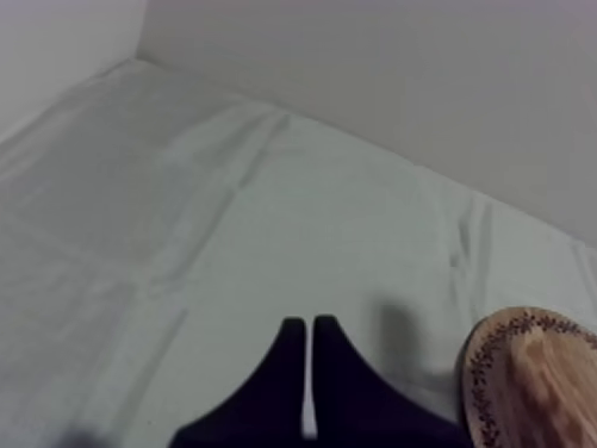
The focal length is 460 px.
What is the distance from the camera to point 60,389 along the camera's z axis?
258 millimetres

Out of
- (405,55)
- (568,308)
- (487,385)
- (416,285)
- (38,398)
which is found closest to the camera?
(38,398)

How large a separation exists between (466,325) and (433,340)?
0.175ft

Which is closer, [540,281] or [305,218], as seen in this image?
[305,218]

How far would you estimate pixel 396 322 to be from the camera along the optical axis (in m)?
0.408

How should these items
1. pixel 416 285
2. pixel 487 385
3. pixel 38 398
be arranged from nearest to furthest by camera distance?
1. pixel 38 398
2. pixel 487 385
3. pixel 416 285

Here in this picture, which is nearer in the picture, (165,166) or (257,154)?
(165,166)

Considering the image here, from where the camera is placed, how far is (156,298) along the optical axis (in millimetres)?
343

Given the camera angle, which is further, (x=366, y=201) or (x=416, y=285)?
(x=366, y=201)

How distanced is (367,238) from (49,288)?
323 mm

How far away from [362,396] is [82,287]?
304mm

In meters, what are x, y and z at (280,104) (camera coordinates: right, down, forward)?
(-0.027, -0.180, 0.677)

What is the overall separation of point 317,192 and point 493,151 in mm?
318

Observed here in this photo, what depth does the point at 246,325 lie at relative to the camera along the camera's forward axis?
1.156ft

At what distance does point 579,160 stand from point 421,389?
516 mm

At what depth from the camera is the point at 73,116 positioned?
493 mm

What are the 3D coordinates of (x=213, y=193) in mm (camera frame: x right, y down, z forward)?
(-86, -31, 466)

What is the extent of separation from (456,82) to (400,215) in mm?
228

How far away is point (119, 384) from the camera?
0.277 m

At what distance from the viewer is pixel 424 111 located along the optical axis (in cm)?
64.7

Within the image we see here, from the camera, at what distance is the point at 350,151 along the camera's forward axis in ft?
2.102

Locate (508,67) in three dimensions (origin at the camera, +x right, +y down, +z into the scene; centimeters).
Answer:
(30.3, -22.7, 59.0)

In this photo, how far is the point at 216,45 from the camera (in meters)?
0.646
